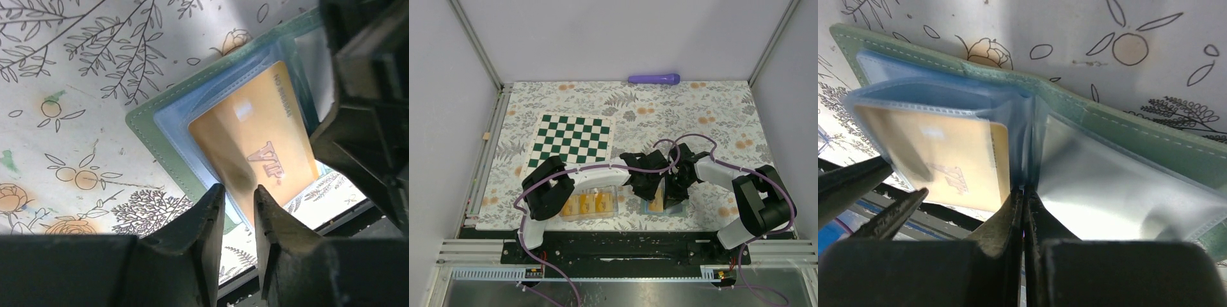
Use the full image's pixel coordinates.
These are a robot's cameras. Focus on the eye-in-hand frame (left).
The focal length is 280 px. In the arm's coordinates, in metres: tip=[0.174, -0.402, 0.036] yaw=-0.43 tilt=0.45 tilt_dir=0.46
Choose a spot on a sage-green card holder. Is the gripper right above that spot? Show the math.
Sage-green card holder: pixel (160, 147)
Spot straight below the gripper: (236, 185)
Error right in the image ~ -0.037 m
Error up in the image ~ 0.018 m
Image right, in the arm's axes = (cos(yaw), sin(yaw)) = (cos(-0.43), sin(-0.43)) = (0.909, -0.417)
Image up, in the arm's axes = (-sin(yaw), cos(yaw)) = (0.417, 0.909)
Move = error right * image right + error up * image up = -0.037 * (0.909, -0.417) + 0.018 * (0.417, 0.909) = (-0.026, 0.032) m
Goal = tip + move = (0.174, -0.402) + (-0.026, 0.032) = (0.148, -0.370) m
Length of the move = sqrt((-0.026)**2 + 0.032**2) = 0.041 m
Lined up (within 0.02 m)? 0.041 >= 0.02, so no
